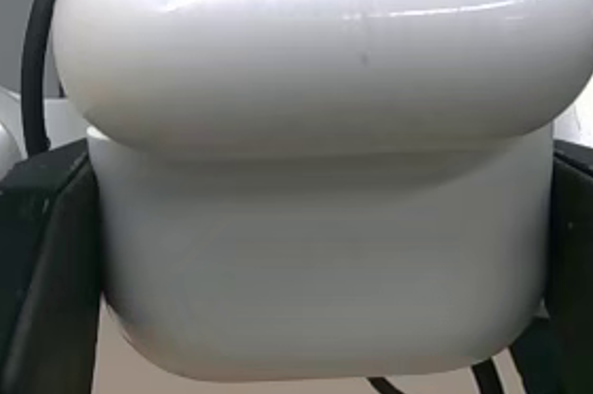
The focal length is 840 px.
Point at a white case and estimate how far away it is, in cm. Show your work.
Pixel: (325, 185)
Edge pixels: (94, 164), (551, 141)
Apparent size = √((551 − 94)² + (164 − 141)²) = 458 px
Real size ≈ 4.7 cm
Depth = focal length × real size ÷ apparent size = 840 × 4.7 ÷ 458 = 8.6 cm
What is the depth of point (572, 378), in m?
0.085
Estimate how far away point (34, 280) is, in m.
0.069
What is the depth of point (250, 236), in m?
0.087
